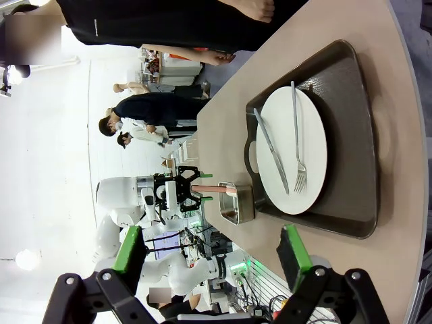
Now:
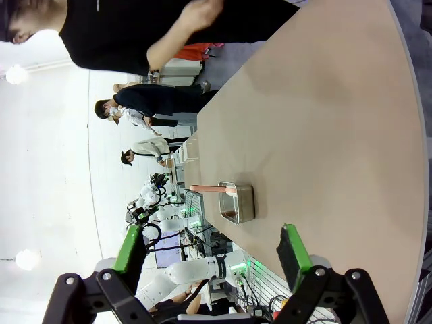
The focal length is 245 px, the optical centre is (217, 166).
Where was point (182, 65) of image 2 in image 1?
[182, 65]
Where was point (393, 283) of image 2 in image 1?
[393, 283]
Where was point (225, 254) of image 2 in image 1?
[225, 254]
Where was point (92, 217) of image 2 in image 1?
[92, 217]
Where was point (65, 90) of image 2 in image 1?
[65, 90]
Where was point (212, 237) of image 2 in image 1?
[212, 237]
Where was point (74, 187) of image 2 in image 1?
[74, 187]
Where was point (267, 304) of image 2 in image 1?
[267, 304]
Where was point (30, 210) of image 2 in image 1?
[30, 210]
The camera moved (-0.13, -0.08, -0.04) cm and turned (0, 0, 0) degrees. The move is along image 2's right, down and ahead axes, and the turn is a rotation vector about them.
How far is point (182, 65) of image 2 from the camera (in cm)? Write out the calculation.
Same point in image 1: (182, 65)
Lens distortion: too large to triangulate
Estimated depth ≈ 384.4 cm
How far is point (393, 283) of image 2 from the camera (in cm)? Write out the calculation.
Same point in image 1: (393, 283)
Lens distortion: too large to triangulate
Estimated depth ≈ 25.6 cm
